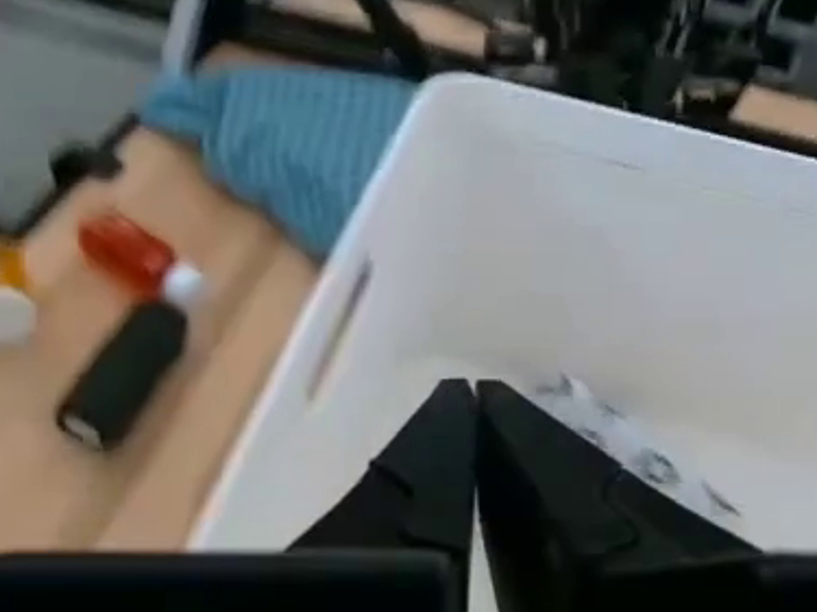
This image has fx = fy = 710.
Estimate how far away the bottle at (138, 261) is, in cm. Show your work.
True size: about 3.9 cm
Opposite edges: (124, 282), (156, 238)
Size in pixels = sqrt((156 - 124)^2 + (282 - 238)^2) = 54 px
Distance = focal length * true size / size in pixels = 710 * 3.9 / 54 = 51.3 cm
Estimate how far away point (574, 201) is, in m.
0.38
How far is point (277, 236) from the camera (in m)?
0.57
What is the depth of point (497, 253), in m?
0.42
